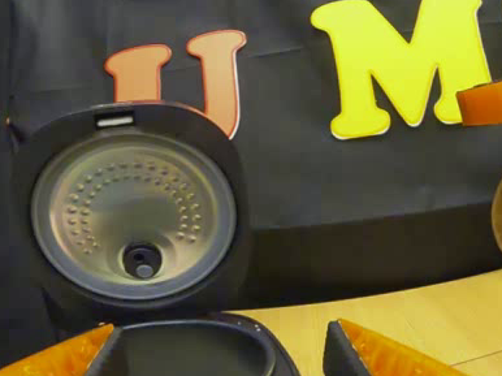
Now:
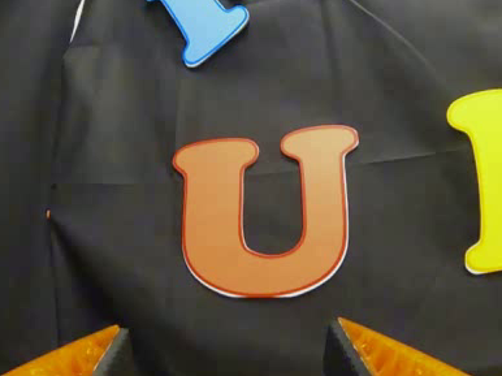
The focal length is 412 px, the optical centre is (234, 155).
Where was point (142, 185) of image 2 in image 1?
[81, 87]
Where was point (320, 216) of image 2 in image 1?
[218, 97]
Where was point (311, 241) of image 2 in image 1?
[212, 116]
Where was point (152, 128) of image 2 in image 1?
[87, 43]
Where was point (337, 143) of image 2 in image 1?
[229, 43]
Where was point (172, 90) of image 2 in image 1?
[102, 13]
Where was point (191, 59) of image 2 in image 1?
out of view
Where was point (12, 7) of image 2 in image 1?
out of view
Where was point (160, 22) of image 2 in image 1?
out of view
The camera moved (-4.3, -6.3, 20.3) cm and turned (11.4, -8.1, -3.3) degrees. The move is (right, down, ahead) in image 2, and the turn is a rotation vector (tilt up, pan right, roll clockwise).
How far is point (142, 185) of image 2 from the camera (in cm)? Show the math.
Match in image 1: (81, 87)
Lens distortion: too large to triangulate
Depth ≈ 68.4 cm
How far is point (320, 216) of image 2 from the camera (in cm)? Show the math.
Match in image 1: (218, 97)
Lens distortion: too large to triangulate
Depth ≈ 57.3 cm
